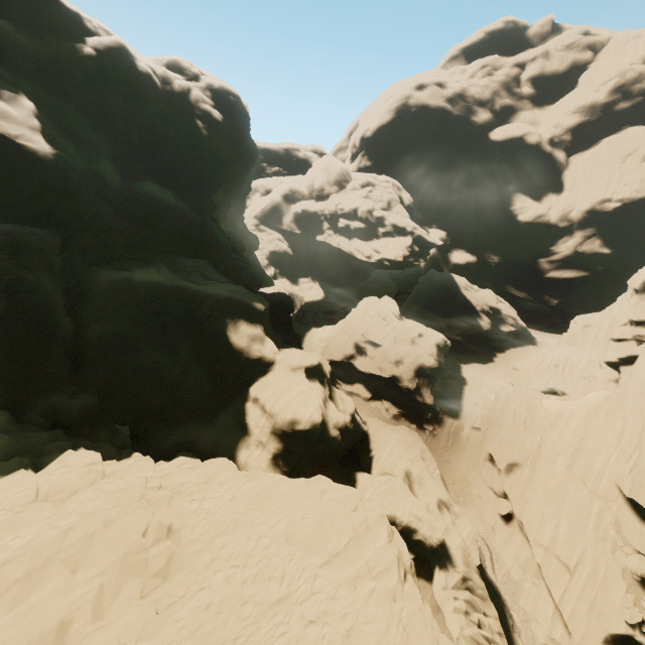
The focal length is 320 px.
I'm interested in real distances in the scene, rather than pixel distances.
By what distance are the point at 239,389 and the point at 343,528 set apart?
13.5m

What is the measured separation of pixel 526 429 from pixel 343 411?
19370 mm

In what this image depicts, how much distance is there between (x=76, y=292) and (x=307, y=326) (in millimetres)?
36344

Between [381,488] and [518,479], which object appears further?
[518,479]

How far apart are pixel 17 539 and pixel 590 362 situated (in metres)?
51.8

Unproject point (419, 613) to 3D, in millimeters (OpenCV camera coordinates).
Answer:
(4293, 12833, 14234)

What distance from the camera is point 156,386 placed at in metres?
23.3

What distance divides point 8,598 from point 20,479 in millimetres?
4697

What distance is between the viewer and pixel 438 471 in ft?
93.9

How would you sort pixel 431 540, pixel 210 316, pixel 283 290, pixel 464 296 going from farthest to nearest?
1. pixel 464 296
2. pixel 283 290
3. pixel 210 316
4. pixel 431 540

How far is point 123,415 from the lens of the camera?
21.9 metres

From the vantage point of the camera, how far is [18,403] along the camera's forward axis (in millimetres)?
18656

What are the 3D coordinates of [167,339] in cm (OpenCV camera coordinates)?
(-1225, 132, 2555)

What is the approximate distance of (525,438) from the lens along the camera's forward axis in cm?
3097

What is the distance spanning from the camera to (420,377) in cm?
4034

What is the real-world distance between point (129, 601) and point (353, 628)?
8.33 m

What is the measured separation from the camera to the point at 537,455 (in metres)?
29.7

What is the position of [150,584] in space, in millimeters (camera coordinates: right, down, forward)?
(-6610, 10061, 12406)

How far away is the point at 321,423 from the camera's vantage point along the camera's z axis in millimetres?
23000

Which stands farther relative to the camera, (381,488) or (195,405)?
(195,405)

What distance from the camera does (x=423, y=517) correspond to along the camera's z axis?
2188 centimetres

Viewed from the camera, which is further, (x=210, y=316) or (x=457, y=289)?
(x=457, y=289)

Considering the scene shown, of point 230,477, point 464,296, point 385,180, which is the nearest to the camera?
point 230,477
